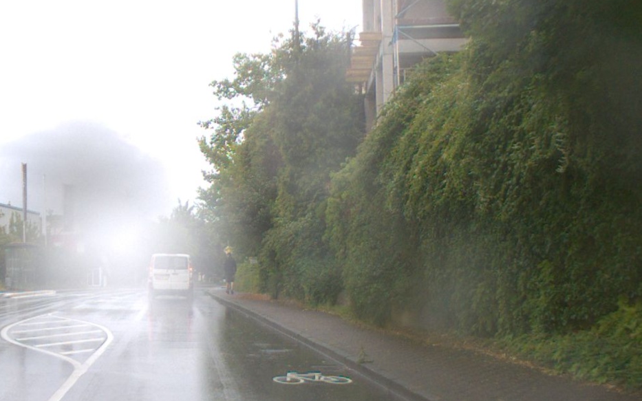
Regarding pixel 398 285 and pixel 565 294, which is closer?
pixel 565 294

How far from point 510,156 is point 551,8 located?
14.7ft

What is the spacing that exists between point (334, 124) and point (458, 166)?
59.1 ft

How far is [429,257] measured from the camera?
19.3 meters

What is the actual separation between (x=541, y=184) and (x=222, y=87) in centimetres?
4403

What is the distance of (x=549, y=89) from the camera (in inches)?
429

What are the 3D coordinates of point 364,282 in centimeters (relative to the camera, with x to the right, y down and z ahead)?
(87, 157, 2249)

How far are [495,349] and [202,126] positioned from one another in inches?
1744

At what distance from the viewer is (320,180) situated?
106 feet

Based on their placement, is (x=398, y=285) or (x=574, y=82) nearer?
(x=574, y=82)

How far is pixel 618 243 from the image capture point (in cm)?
1334

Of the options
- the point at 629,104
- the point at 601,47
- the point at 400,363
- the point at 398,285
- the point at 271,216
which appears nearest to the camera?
the point at 601,47

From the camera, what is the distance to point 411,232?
826 inches

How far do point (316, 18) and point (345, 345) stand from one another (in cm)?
1839

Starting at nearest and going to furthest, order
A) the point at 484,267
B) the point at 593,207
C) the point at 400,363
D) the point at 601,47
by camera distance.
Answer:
the point at 601,47 < the point at 593,207 < the point at 400,363 < the point at 484,267

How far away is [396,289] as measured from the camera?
2120cm

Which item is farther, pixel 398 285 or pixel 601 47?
pixel 398 285

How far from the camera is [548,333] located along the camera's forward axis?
14.4 meters

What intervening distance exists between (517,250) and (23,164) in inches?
2306

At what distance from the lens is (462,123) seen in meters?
15.6

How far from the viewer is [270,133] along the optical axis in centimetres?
3907

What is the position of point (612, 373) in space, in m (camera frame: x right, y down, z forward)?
(3.08, 1.75, 11.95)

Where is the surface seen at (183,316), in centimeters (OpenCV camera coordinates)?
(-549, 443, 4406)
